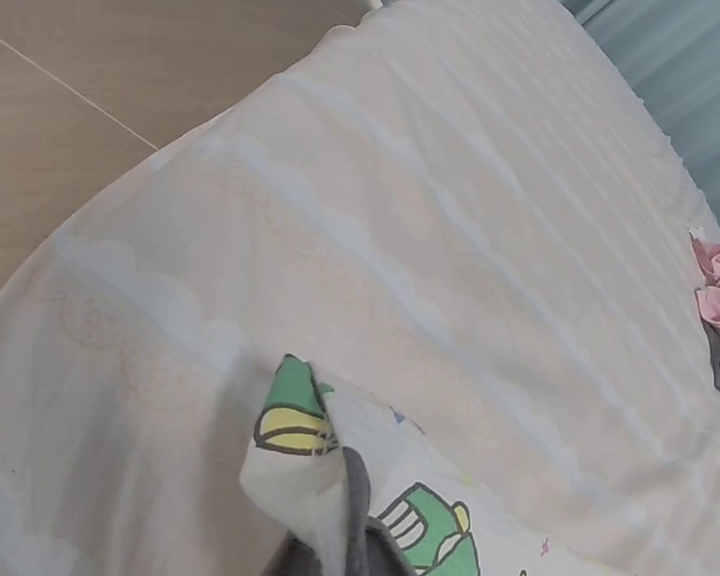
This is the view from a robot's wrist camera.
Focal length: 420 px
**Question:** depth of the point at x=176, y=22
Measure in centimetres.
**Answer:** 75.2

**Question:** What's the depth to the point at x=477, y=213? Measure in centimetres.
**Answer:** 24.3

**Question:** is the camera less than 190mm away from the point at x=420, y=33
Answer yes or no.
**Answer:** no

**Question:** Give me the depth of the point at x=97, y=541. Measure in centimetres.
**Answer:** 8.6

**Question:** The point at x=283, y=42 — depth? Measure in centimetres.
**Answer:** 90.9

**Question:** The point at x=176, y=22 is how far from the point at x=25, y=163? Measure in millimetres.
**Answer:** 477

